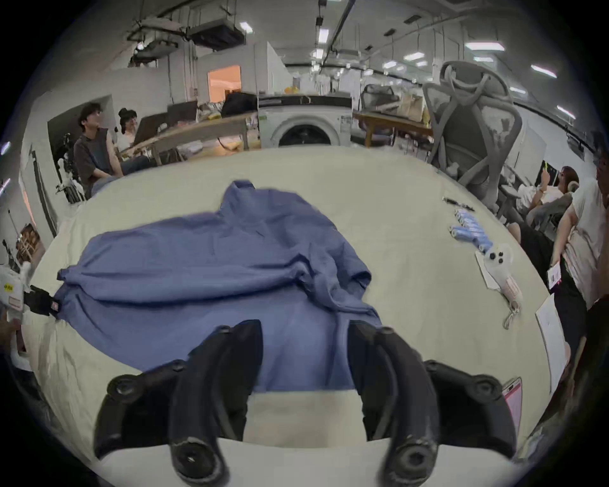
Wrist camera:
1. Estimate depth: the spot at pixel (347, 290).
That's 19.7cm.
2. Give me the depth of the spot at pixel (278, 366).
It's about 14.3cm away.
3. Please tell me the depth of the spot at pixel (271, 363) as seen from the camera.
14.4cm from the camera.
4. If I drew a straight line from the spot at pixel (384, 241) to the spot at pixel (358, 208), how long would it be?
I'd say 10.2cm.
